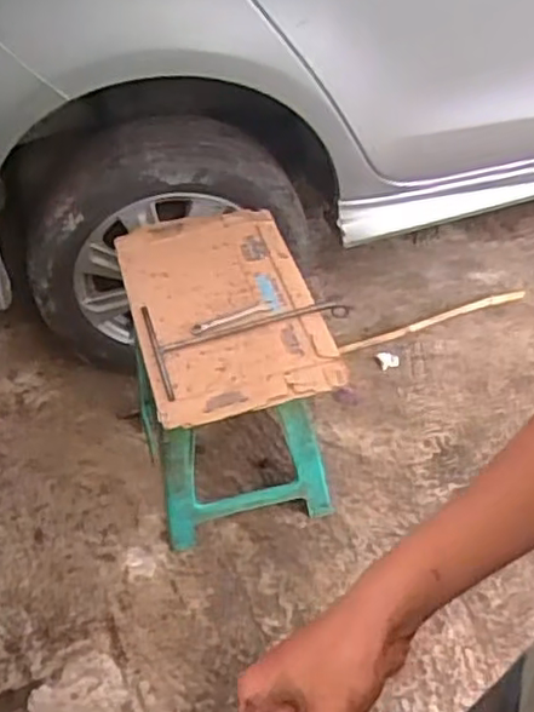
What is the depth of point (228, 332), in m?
1.23
